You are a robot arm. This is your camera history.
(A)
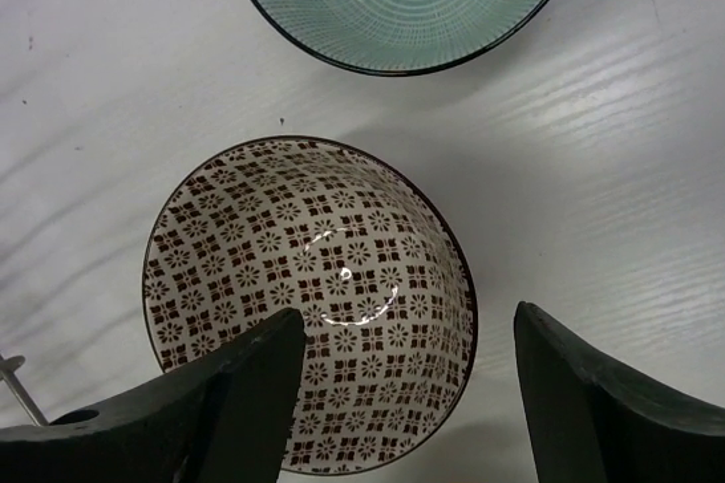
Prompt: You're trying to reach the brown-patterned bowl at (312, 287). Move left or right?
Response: left

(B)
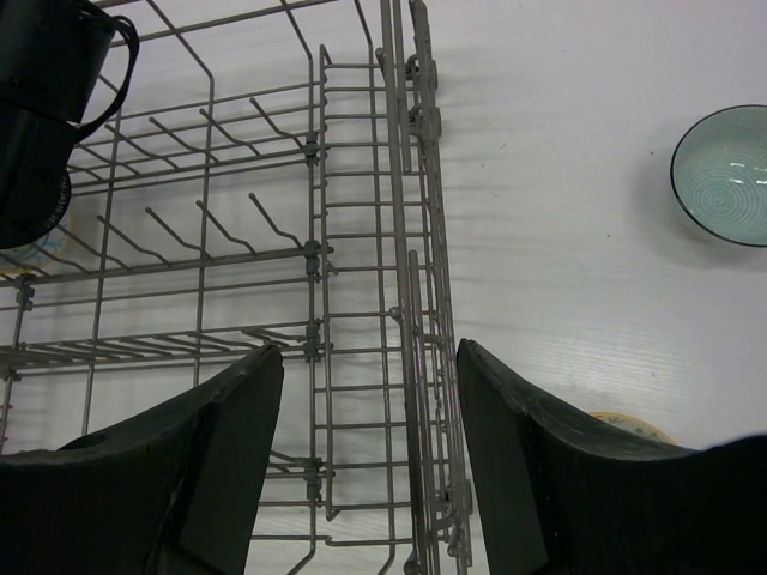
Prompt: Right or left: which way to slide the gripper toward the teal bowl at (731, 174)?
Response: right

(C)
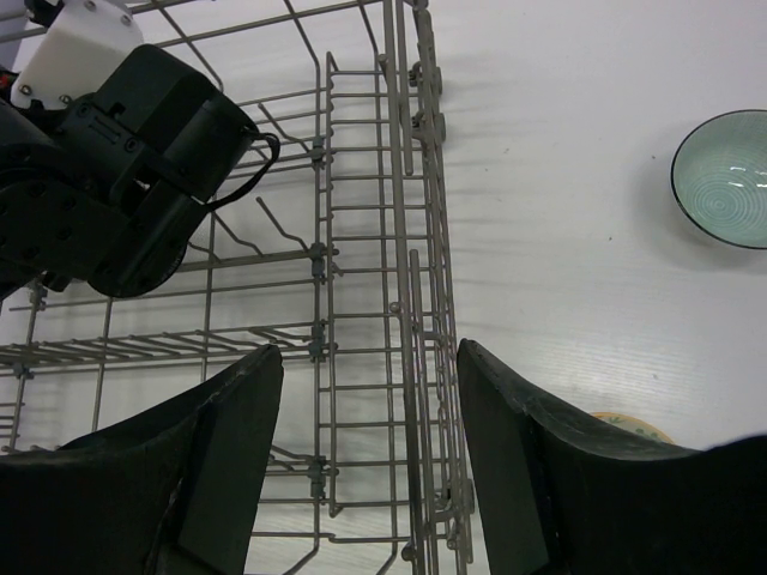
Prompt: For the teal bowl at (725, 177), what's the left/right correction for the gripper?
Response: right by 28.2 cm

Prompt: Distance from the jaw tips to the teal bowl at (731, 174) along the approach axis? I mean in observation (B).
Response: 23.0 cm

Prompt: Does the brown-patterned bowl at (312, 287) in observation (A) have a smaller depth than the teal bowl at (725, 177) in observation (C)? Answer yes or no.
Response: yes

